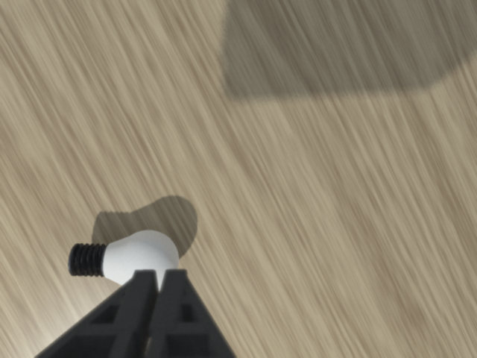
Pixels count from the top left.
finger alignment to the spot at (472,28) - right 161mm, up 66mm
the bulb near (124,257) side relative to gripper (left/right) - left
distance from camera to the bulb near (124,257) - 162mm
the spot at (135,120) offset from gripper (L/R) - left 34mm
